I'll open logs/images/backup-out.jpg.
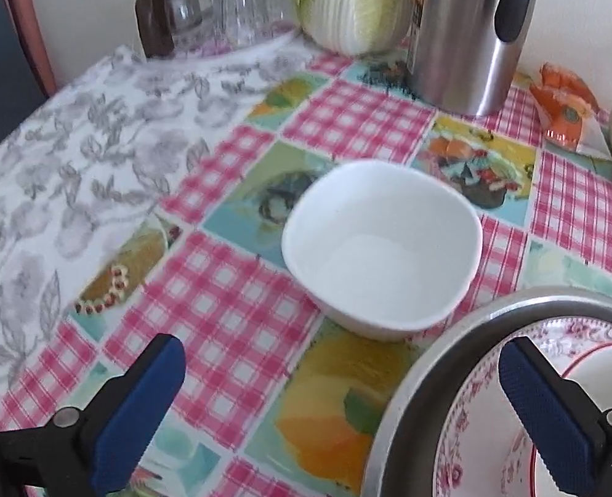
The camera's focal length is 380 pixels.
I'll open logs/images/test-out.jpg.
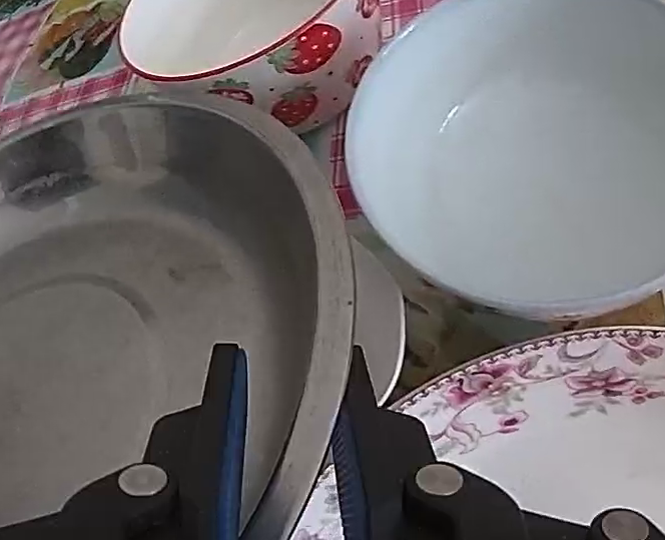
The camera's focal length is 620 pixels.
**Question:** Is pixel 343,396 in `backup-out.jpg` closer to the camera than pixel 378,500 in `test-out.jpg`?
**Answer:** no

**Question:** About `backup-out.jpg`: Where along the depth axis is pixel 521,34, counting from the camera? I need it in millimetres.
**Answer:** 296 millimetres

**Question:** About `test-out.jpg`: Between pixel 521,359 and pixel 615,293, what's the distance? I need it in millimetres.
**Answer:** 35 millimetres

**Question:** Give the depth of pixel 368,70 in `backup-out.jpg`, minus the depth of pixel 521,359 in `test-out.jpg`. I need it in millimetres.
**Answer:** 265 millimetres

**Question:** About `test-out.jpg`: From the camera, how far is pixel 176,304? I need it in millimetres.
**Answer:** 160 millimetres

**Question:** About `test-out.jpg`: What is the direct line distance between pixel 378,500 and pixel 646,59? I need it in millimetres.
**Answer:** 156 millimetres

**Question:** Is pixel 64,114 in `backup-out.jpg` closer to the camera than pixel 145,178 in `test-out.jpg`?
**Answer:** no

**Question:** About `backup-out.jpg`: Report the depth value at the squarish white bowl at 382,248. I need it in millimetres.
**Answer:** 275 millimetres

